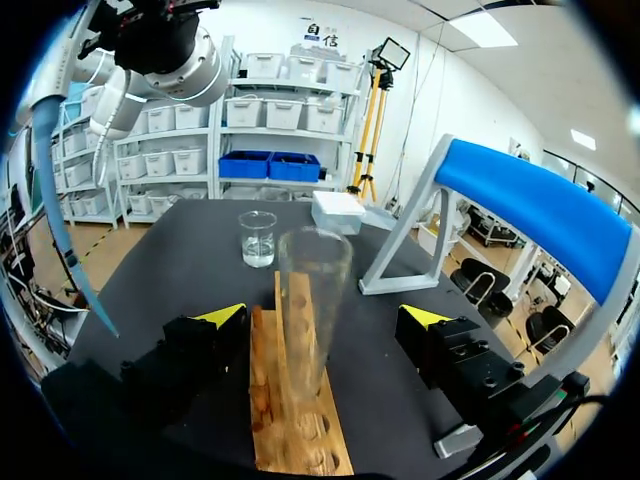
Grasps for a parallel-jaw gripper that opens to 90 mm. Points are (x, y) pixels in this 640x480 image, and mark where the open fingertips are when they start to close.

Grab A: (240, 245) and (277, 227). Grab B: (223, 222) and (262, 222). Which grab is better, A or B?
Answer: A

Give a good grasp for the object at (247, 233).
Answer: [[233, 234], [281, 234]]

